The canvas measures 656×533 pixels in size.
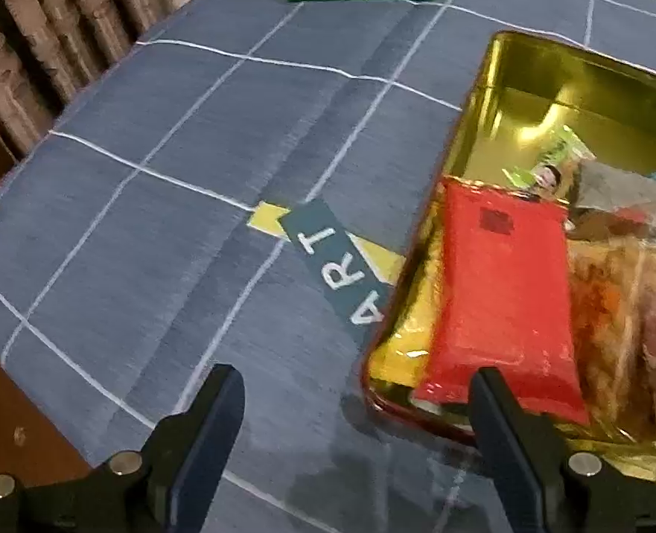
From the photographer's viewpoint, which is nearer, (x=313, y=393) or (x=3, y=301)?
(x=313, y=393)

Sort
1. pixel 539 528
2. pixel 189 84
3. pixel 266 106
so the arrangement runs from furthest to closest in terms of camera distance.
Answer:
pixel 189 84, pixel 266 106, pixel 539 528

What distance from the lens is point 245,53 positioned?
0.335 meters

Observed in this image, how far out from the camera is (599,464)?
0.067 metres

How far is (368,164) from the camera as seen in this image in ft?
0.846

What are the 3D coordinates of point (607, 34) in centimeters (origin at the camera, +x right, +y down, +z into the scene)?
(24.6, -20.5, 31.0)

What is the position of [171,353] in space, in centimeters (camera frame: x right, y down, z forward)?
(-7.8, 4.4, 21.5)

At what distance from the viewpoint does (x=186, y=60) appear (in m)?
0.343

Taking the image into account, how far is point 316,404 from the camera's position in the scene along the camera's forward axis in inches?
7.66

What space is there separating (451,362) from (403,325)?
0.029 meters

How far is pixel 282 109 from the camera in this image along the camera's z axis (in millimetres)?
293

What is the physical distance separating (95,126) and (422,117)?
0.248m

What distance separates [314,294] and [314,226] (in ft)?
0.130

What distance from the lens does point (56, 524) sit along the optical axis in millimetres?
60

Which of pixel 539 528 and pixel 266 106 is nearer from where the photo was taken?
pixel 539 528

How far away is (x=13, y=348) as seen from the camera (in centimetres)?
22.7

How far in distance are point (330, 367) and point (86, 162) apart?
0.772 feet
